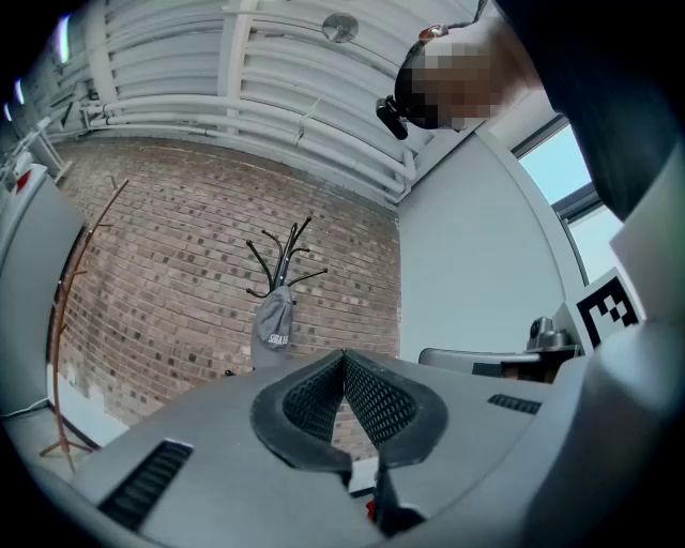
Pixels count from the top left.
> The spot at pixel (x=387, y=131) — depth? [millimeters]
1181mm.
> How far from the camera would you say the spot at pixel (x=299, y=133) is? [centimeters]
99cm or so.
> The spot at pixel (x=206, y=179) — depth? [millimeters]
Depth: 880mm.
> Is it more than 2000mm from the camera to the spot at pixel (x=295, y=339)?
Nope.
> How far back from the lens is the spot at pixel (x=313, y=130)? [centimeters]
I'd say 92cm.
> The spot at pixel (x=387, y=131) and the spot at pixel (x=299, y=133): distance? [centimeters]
Approximately 81cm.
